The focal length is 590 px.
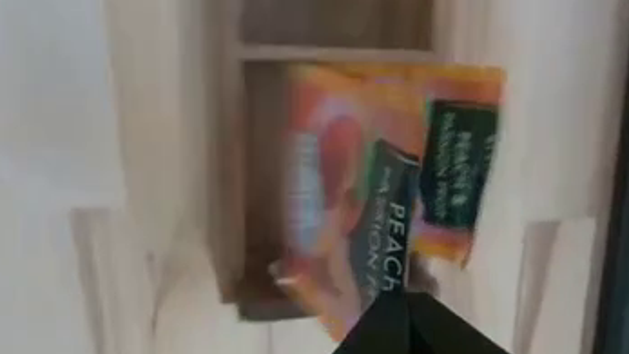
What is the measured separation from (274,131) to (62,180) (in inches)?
3.38

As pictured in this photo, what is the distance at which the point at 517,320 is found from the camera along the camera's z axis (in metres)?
0.29

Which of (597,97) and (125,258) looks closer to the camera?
(125,258)

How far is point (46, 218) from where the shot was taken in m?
0.23

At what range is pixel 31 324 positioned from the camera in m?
0.23

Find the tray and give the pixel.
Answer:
(232,153)

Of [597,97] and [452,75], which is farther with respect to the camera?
[597,97]

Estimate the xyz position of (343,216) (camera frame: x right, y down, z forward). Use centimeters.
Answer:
(0.8, 1.1, 15.5)

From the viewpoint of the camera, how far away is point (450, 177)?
0.19m

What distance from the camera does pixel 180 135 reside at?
23.0cm

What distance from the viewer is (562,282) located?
291 millimetres

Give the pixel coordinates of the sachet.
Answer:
(392,193)

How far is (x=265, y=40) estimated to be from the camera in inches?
8.77

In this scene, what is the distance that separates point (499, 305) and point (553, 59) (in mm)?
120

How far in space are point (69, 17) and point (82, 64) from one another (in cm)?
1.6

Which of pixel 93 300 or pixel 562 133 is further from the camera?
pixel 562 133

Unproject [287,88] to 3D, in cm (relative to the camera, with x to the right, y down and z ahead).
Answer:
(-0.8, -2.8, 19.2)

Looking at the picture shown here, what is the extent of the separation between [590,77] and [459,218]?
0.13 meters

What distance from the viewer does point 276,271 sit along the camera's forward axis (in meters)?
0.20
